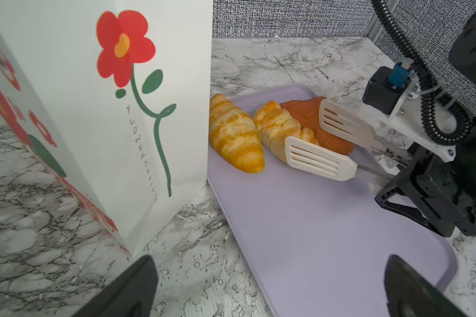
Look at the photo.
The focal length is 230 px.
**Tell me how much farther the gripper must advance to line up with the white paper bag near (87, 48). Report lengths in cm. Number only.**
5.3

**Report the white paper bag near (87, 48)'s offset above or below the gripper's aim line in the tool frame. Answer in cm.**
7.3 up

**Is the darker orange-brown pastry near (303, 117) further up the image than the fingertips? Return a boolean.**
true

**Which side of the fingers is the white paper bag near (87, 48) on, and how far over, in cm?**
8.2 to the left

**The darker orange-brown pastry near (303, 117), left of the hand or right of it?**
right

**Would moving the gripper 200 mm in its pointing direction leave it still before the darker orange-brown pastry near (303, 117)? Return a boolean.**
true

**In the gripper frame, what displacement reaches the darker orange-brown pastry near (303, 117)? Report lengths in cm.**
6.3 to the right, 5.9 down, 29.4 forward

